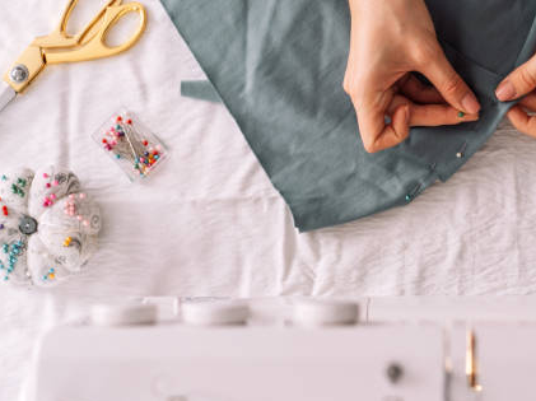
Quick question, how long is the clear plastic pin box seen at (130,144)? 6.4 centimeters
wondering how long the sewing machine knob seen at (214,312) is 4.6 centimeters
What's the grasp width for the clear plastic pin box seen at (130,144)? 4.5 centimeters
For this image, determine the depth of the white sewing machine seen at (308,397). 56.2 centimeters
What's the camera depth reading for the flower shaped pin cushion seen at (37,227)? 76.7 centimeters
